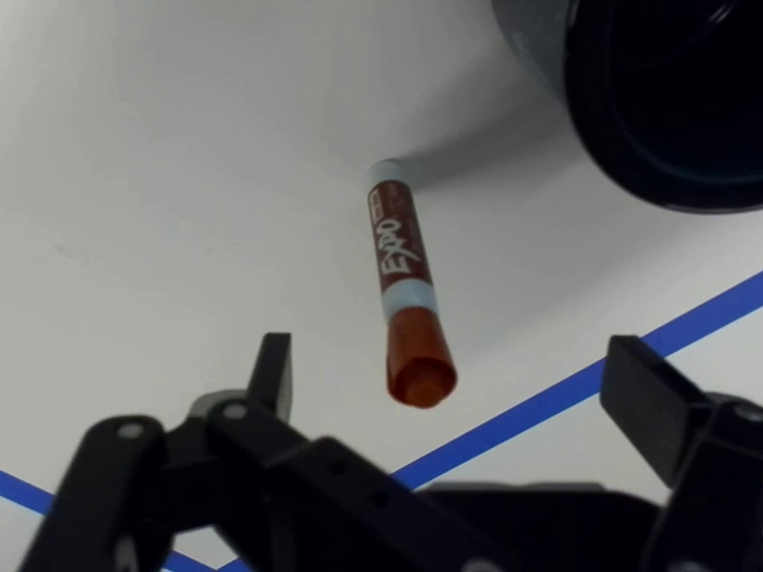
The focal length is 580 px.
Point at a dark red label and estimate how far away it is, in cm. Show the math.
Pixel: (389, 201)
Endpoints: (374, 238), (419, 230)
Apparent size = √((419 − 374)² + (238 − 230)²) = 46 px
Physical size ≈ 1.6 cm
Depth = focal length × physical size / apparent size = 580 × 1.6 / 46 = 20.2 cm
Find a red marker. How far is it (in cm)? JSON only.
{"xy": [421, 368], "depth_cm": 14.9}
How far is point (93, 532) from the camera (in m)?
0.084
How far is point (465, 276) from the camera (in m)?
0.277
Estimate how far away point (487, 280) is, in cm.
27.9
